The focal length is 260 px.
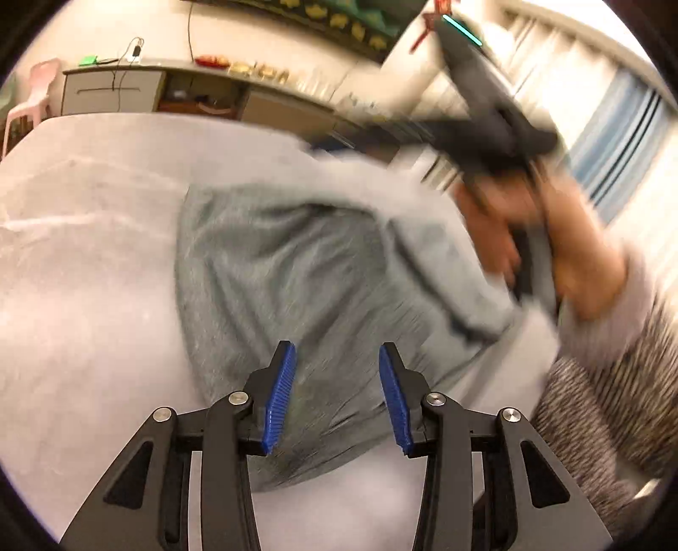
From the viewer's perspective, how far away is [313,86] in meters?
1.475

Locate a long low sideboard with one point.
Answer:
(126,91)

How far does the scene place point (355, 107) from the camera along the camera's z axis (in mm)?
1621

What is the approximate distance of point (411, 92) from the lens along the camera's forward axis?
1.683m

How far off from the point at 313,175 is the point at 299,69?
152.7 centimetres

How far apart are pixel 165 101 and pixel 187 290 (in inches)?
63.24

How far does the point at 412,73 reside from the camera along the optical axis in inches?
59.89

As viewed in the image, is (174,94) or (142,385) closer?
(142,385)

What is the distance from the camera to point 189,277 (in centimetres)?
19.5

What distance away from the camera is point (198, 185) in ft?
0.936

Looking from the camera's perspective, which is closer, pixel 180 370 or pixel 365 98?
pixel 180 370

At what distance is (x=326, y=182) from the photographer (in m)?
0.477

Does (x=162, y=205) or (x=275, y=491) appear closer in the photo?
(x=275, y=491)

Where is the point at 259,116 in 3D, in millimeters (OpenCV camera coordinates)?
(-436, -972, 1270)

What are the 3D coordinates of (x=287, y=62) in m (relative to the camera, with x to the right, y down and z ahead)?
(-0.311, -1.464, 1.262)

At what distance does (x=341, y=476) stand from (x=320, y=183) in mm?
446

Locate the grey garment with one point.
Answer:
(296, 271)

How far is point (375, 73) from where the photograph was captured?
1484mm

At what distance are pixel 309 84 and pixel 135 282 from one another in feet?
6.205

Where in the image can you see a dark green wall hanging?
(339,16)
